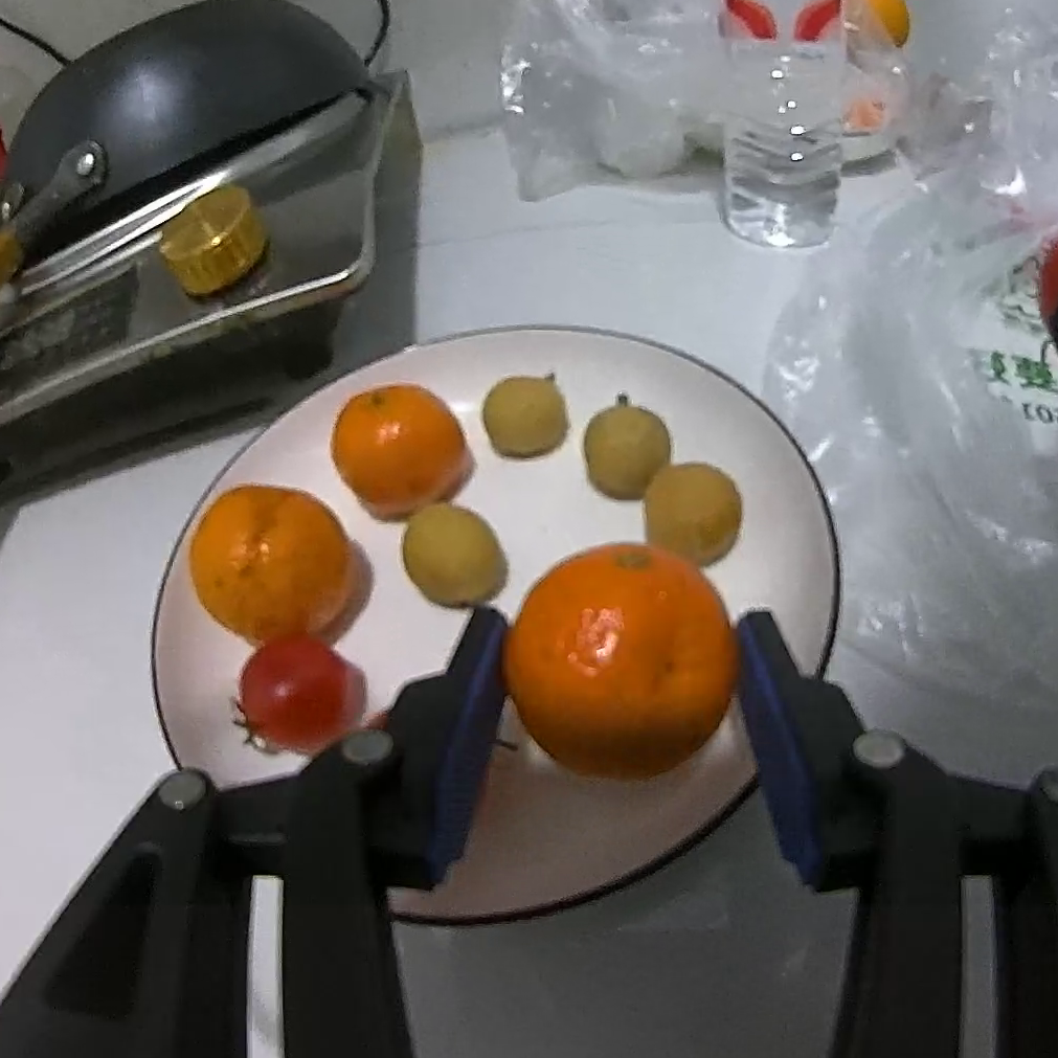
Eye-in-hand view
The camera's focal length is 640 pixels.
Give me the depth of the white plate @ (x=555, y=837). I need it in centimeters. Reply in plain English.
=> Close to 11.0 centimetres.
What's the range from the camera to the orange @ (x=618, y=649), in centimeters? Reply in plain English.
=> 9.9 centimetres, roughly.
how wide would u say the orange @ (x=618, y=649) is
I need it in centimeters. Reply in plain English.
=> The orange @ (x=618, y=649): about 4.0 centimetres.
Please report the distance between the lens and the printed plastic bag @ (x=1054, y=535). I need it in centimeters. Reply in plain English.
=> I'd say 16.7 centimetres.
